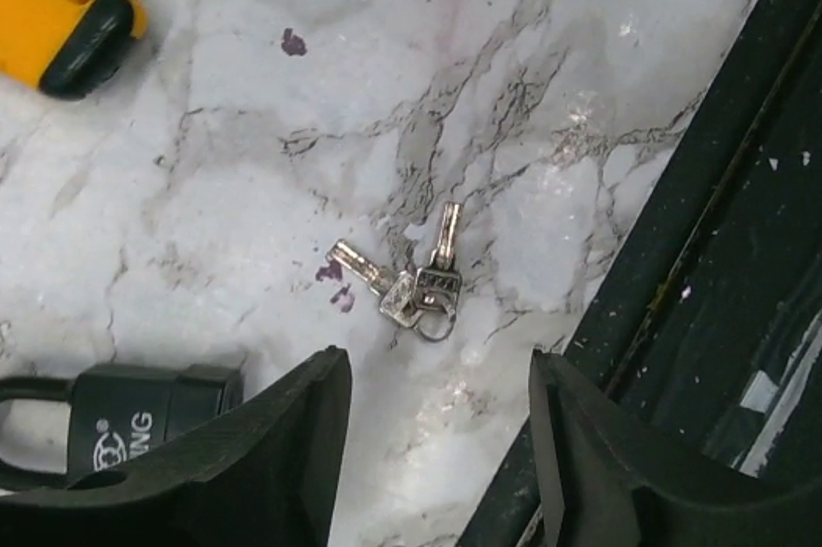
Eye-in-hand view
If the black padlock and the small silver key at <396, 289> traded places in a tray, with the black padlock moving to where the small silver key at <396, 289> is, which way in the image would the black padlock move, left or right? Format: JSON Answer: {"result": "right"}
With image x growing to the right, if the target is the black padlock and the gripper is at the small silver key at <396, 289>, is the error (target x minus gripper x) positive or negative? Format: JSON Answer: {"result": "negative"}
